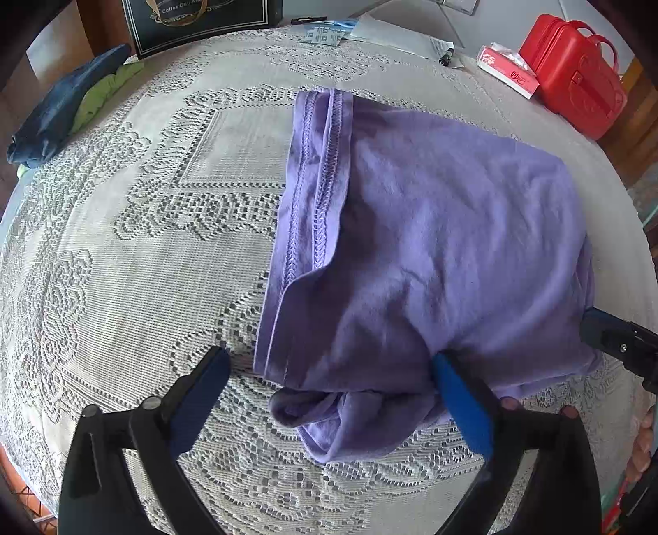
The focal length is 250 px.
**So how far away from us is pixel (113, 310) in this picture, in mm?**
112

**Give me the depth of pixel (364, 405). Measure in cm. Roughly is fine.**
9

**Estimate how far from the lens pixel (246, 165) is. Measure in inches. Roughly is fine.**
6

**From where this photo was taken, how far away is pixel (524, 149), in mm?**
150

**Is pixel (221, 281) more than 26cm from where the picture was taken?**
No

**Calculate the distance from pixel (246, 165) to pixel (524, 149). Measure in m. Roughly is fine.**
0.23

